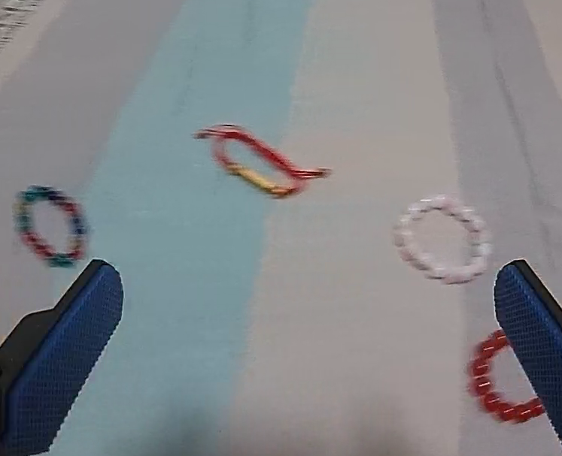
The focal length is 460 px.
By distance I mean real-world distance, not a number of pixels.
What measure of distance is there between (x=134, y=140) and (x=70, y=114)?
0.08m

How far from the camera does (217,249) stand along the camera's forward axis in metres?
0.33

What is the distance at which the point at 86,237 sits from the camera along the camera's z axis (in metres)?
0.33

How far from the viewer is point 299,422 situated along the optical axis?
27.7 centimetres

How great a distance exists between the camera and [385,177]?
36.5cm

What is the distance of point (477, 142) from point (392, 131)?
0.265ft

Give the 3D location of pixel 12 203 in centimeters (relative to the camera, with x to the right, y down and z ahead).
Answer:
(-21.9, -1.0, 33.4)

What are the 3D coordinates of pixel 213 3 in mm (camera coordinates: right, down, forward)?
(-81, -252, 478)

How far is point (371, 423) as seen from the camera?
0.28 metres

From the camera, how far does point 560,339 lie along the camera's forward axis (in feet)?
0.26

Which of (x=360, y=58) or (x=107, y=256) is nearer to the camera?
(x=107, y=256)

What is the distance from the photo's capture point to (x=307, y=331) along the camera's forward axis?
305mm

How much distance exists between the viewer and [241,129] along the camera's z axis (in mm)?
381

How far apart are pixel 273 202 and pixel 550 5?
51.1 centimetres

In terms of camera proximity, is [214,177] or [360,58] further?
[360,58]

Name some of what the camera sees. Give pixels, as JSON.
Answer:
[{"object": "pink bracelet", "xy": [445, 240]}]

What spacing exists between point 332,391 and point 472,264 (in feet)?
0.45

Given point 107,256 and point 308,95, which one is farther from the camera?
point 308,95
